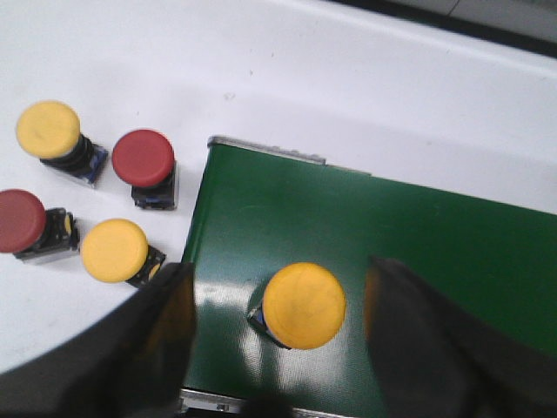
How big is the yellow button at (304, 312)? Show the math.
Actual span ≈ 3.8 cm
Edges: (304, 263), (304, 348)
Span in pixels = 348 − 263 = 85 px
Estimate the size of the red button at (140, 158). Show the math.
Actual span ≈ 3.8 cm
Edges: (112, 158), (174, 158)
Span in pixels = 174 − 112 = 62 px
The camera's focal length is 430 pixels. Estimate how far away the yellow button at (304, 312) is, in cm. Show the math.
Depth = focal length × actual span / span in pixels = 430 × 3.8 / 85 = 19.2 cm
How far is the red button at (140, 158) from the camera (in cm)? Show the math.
Depth = focal length × actual span / span in pixels = 430 × 3.8 / 62 = 26.4 cm
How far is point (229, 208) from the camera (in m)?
0.273
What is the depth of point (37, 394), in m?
0.060
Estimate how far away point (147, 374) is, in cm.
8.2
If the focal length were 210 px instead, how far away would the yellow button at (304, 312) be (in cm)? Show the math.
Depth = focal length × actual span / span in pixels = 210 × 3.8 / 85 = 9.4 cm
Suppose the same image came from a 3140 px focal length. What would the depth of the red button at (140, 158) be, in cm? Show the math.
Depth = focal length × actual span / span in pixels = 3140 × 3.8 / 62 = 192.5 cm
